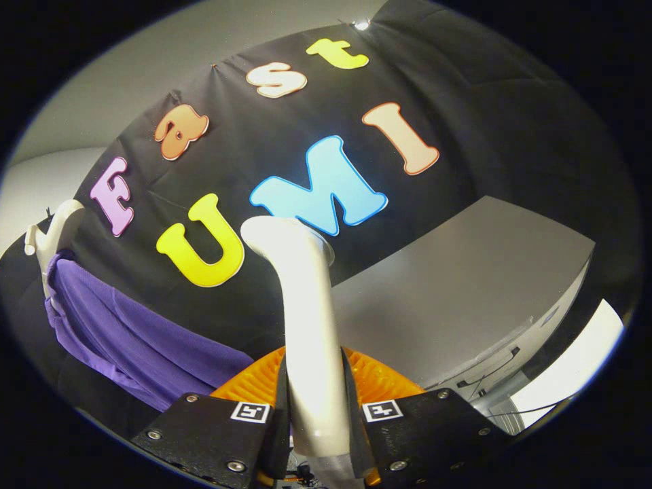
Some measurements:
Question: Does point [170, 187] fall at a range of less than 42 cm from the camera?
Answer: no

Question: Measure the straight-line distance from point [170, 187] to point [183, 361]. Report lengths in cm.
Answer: 69.8 cm

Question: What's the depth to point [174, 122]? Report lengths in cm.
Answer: 58.0 cm

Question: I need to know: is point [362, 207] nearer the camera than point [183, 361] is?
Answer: no

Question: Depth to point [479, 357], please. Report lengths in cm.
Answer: 18.5 cm

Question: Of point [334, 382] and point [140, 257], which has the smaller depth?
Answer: point [334, 382]

